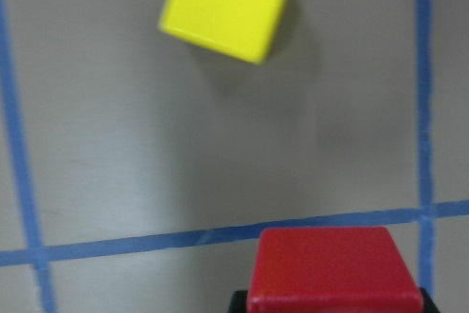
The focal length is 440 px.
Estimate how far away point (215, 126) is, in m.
0.266
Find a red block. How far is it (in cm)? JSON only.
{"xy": [333, 303], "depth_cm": 13.0}
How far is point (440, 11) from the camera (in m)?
0.260
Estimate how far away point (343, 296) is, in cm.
13.1
